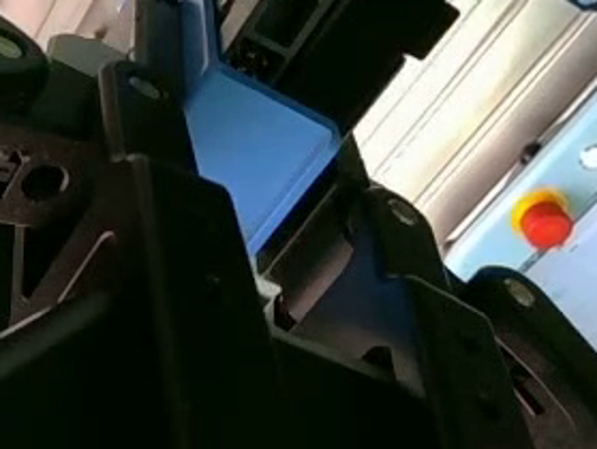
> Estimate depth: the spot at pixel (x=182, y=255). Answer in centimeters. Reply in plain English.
The range from the camera to the spot at pixel (x=182, y=255) is 8.6 centimeters.
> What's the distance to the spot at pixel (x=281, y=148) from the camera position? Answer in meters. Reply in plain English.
The spot at pixel (x=281, y=148) has a depth from the camera of 0.134 meters.
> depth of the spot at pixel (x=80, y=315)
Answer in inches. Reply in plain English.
Along the camera's viewing axis, the spot at pixel (x=80, y=315) is 3.3 inches out.
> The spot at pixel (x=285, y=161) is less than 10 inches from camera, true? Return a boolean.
True
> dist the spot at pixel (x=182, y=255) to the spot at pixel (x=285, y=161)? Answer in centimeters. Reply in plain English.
The vector from the spot at pixel (x=182, y=255) to the spot at pixel (x=285, y=161) has a length of 5.2 centimeters.
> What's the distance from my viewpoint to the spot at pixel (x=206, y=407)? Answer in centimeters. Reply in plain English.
The spot at pixel (x=206, y=407) is at a depth of 7.2 centimeters.
